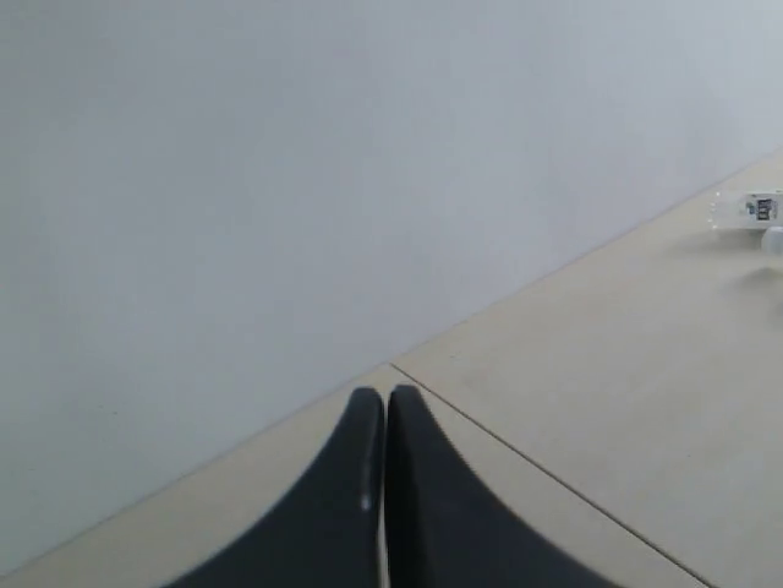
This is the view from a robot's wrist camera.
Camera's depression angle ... 23°
